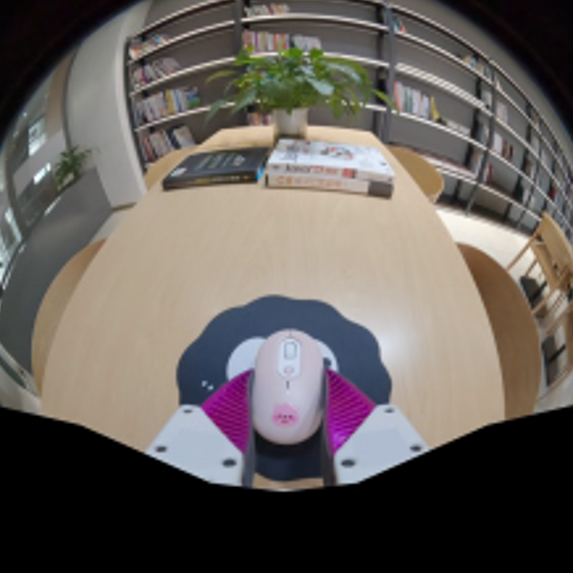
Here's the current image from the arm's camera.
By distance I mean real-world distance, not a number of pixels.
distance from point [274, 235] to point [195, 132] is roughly 216.9 centimetres
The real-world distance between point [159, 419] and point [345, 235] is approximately 35.7 centimetres.
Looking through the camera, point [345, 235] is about 34.9 centimetres away.
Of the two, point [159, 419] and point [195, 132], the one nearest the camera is point [159, 419].
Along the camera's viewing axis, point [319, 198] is 41.9 centimetres out.
